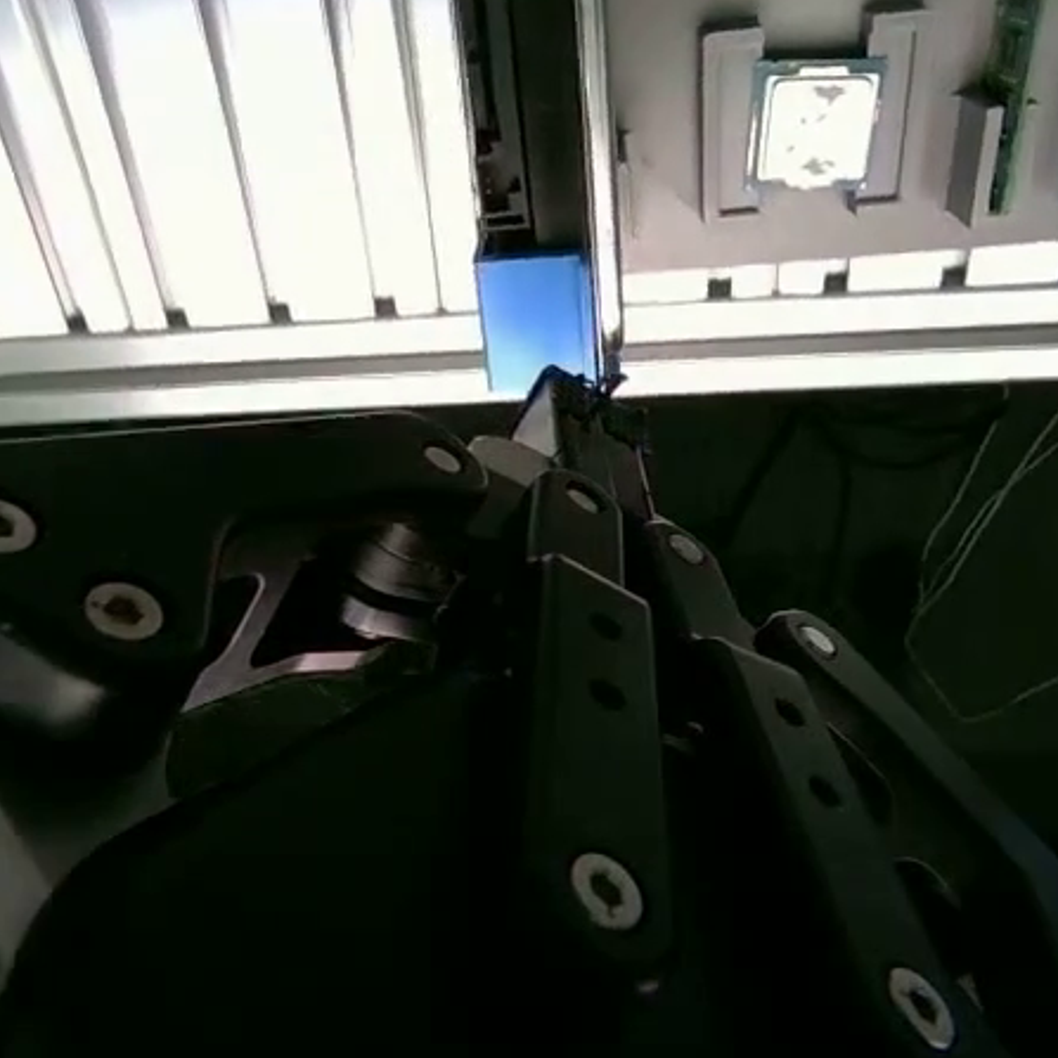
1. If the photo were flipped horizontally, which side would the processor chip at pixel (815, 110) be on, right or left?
Left.
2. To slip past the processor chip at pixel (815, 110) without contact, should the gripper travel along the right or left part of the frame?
Left.
